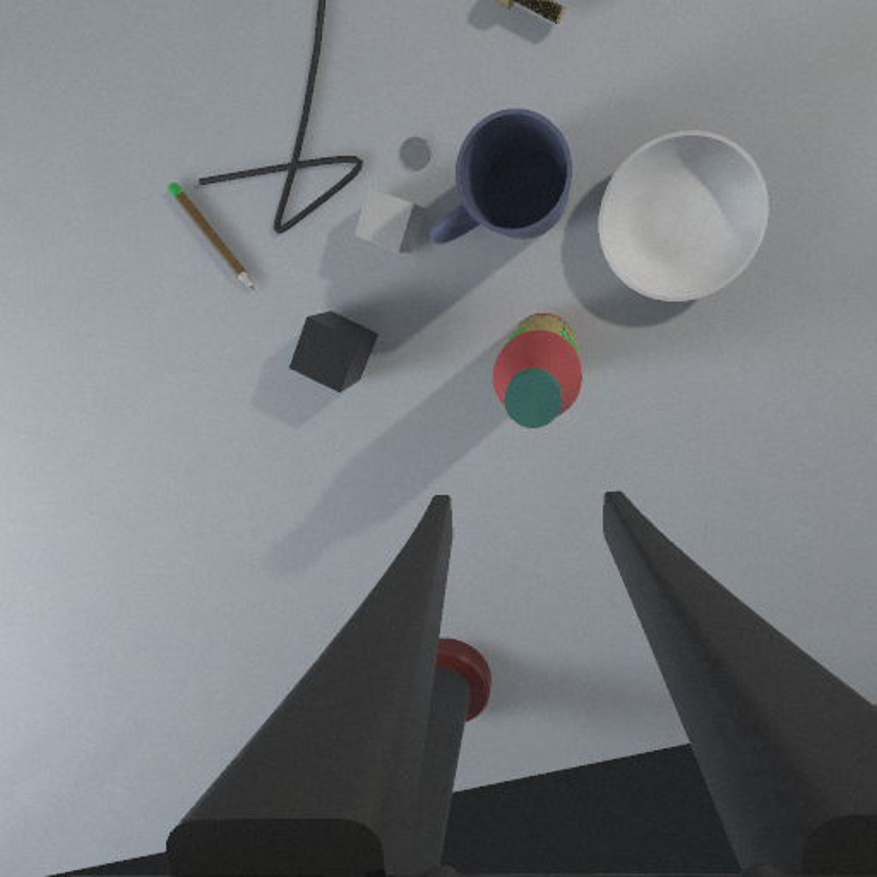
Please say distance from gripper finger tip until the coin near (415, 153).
34.6 centimetres

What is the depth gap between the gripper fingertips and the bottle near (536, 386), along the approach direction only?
11.0 centimetres

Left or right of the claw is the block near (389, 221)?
Left

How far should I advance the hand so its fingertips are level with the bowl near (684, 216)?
26.6 centimetres

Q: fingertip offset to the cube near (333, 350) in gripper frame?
13.8 centimetres left / 1.8 centimetres up / 26.1 centimetres forward

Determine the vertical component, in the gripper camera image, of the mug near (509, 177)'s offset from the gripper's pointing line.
15.1 centimetres up

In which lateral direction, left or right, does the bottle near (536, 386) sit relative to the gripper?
Right

